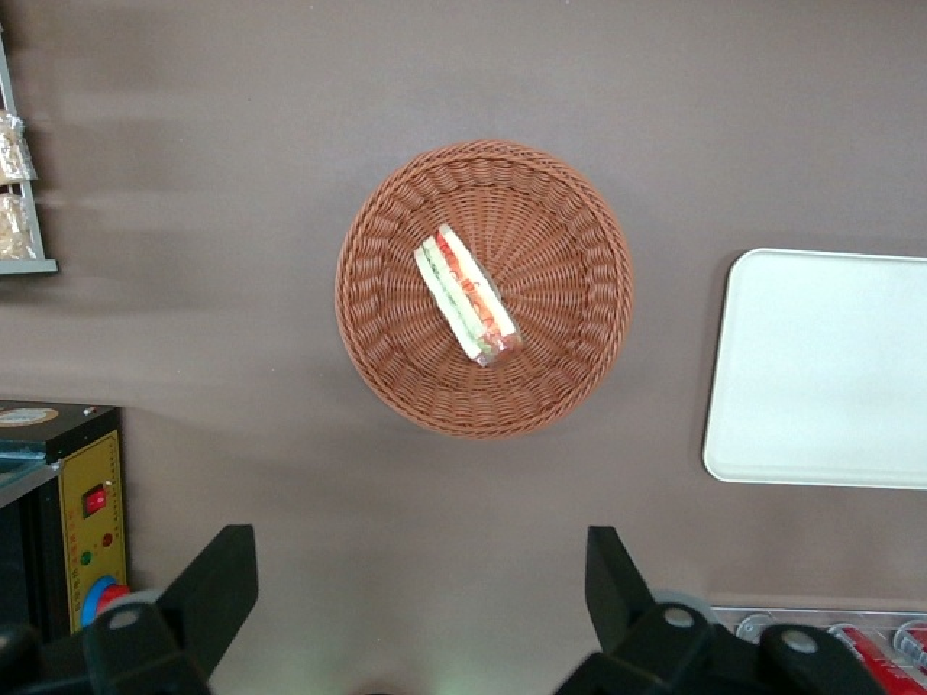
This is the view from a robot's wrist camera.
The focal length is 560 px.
Would a sleeve tailored to the round reddish-brown wicker basket at (391, 348) be too loose on the sandwich?
=> yes
If the sandwich were tagged 'small' and the round reddish-brown wicker basket at (391, 348) tagged 'large', would the tags be wrong?
=> no
The cream rectangular tray at (826, 369) would linger in the frame longest under a pan in which direction, right or left?
=> right
